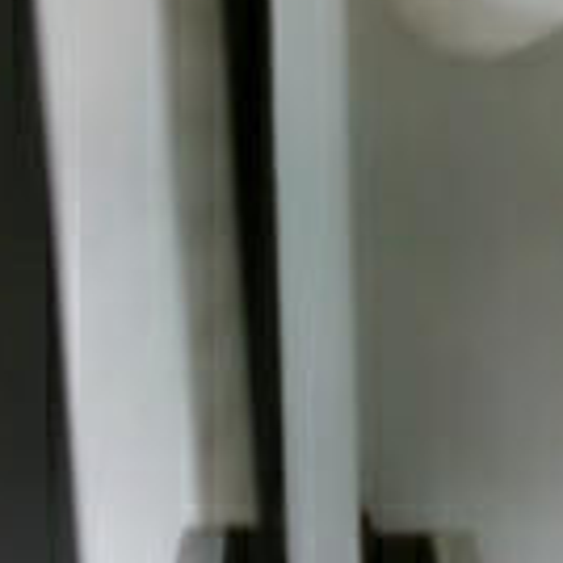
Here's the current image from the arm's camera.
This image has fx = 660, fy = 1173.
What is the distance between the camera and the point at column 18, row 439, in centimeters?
The camera is 14.2 cm from the point at column 18, row 439.
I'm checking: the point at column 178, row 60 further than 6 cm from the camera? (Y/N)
Y
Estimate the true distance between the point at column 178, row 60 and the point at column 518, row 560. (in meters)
Roughly 0.062 m in a straight line.
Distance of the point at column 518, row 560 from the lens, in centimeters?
Somewhere near 8.6 cm.
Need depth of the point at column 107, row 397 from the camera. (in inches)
About 4.1 in from the camera.
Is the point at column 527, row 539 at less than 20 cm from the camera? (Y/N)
Y
